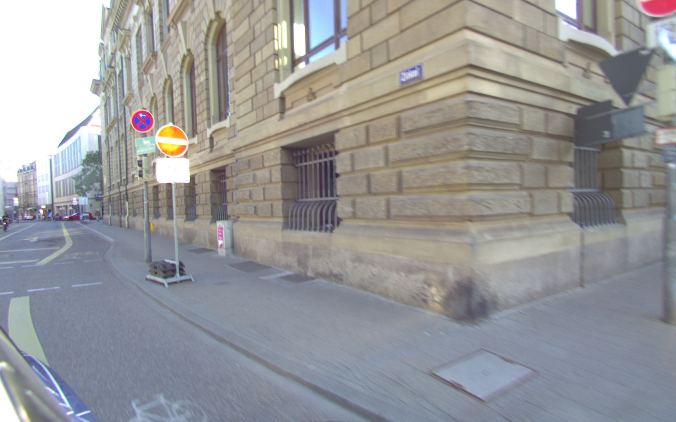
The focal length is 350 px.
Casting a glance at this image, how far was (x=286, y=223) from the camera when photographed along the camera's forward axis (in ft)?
26.0

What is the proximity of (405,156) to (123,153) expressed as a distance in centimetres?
3100

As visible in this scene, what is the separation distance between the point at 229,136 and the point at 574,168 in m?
8.90

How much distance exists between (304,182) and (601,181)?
612 cm

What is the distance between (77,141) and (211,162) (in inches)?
3158

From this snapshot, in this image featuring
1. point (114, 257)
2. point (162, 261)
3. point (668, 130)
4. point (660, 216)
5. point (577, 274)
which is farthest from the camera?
point (114, 257)

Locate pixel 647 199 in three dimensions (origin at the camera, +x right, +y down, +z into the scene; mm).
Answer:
(6407, -199, 7159)

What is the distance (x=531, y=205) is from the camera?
478 centimetres

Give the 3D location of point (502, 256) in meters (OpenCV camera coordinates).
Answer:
(2.10, 0.56, 4.36)

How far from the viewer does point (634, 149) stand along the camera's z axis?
6973 millimetres

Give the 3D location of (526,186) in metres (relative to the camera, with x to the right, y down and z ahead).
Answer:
(2.67, -0.31, 4.84)

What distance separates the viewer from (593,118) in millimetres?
5238

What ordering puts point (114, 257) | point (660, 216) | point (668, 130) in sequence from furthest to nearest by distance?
1. point (114, 257)
2. point (660, 216)
3. point (668, 130)

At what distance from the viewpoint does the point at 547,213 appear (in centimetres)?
507

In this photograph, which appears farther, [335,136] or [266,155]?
[266,155]

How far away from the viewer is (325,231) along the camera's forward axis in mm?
7102

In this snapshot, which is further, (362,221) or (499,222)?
(362,221)

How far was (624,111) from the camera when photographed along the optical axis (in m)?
4.87

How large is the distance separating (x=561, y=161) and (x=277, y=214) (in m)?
5.51

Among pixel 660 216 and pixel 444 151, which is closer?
pixel 444 151

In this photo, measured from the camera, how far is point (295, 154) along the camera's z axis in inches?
311

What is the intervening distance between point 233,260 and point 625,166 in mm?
9011

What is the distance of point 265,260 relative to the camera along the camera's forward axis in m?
8.36
